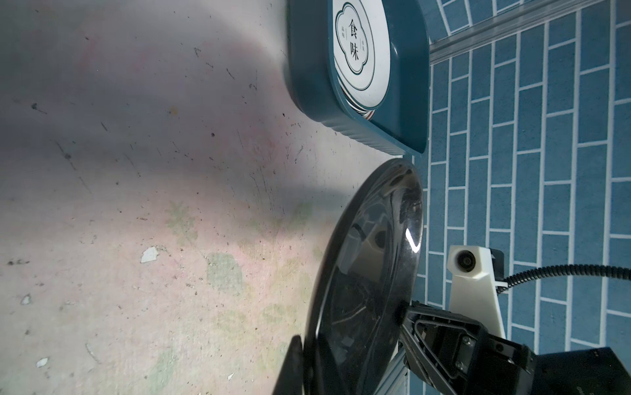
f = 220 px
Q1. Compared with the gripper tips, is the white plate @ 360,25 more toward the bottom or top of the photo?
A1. Top.

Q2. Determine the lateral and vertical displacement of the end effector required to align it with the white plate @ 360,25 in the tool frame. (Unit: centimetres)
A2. Right by 7.9 cm, up by 17.1 cm.

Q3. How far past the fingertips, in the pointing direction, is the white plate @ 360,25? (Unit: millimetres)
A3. Roughly 324 mm.

